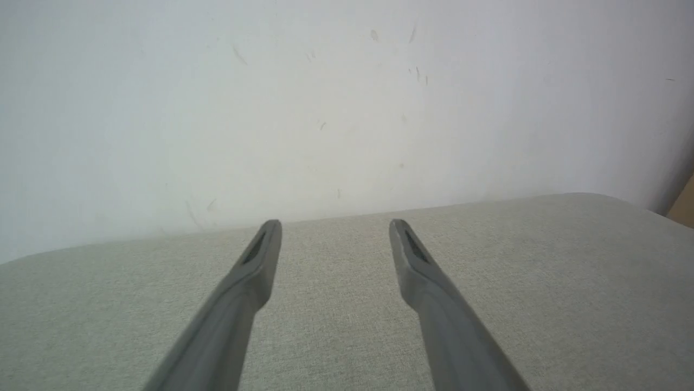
depth check: the surface at (623,273) beyond the surface at (248,306)?

Yes

Has the surface at (596,89) got more than 37 cm of space between it and the camera?

Yes

I need to know if the surface at (627,61) is closer than 20 cm to the camera.

No

What is the distance between the camera and the surface at (449,31) (centimetres)?

Approximately 42.5 cm

Estimate depth: the surface at (412,43). (in centimetres)

Approximately 42.1 cm

Find the distance between the surface at (627,61) and the surface at (248,306). (in centimetres)

Approximately 83.1 cm

Estimate the camera's range to the surface at (545,213). (in centimetres)

Approximately 41.4 cm

